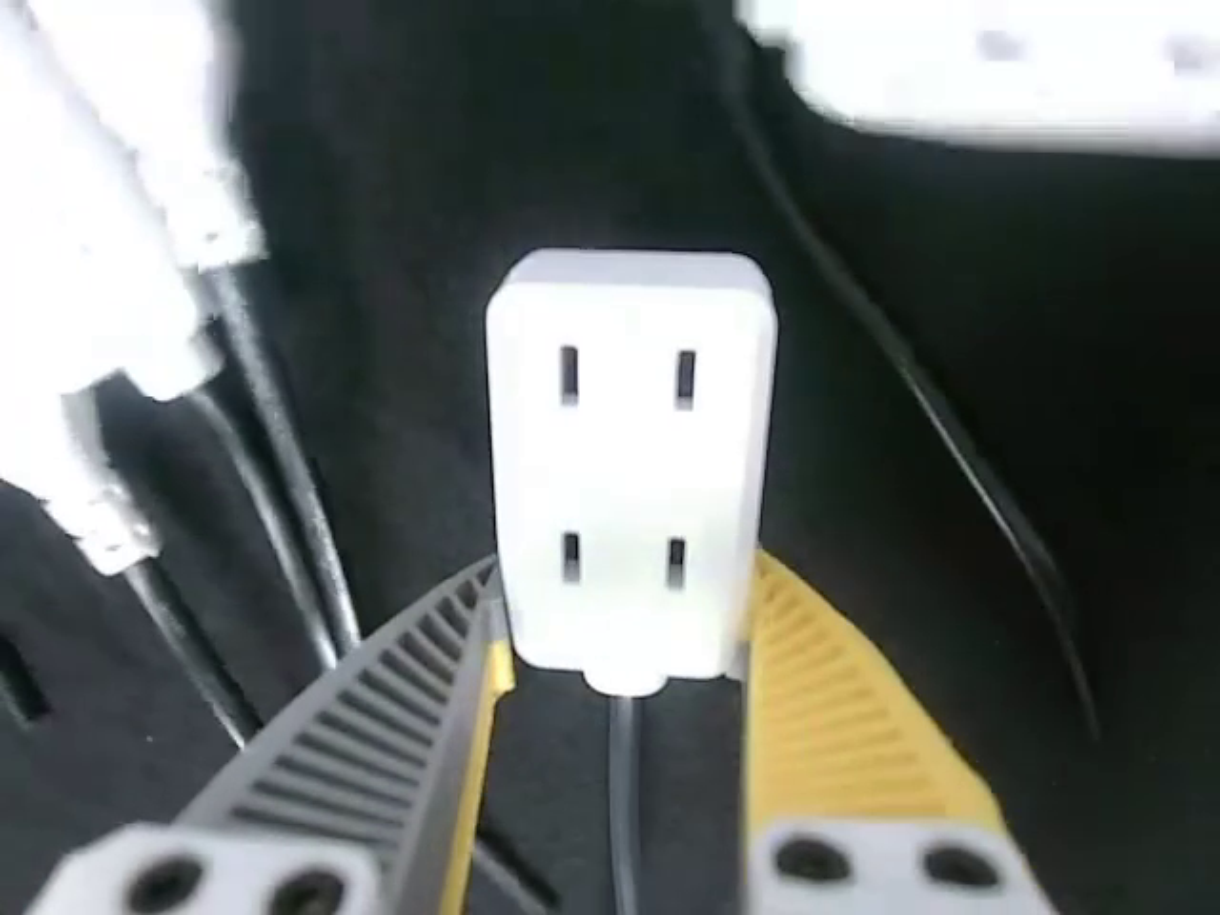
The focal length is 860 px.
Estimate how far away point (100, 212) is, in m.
0.107
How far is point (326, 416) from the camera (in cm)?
13.9
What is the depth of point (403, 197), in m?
0.125
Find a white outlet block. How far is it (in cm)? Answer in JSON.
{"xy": [630, 357], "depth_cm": 10.0}
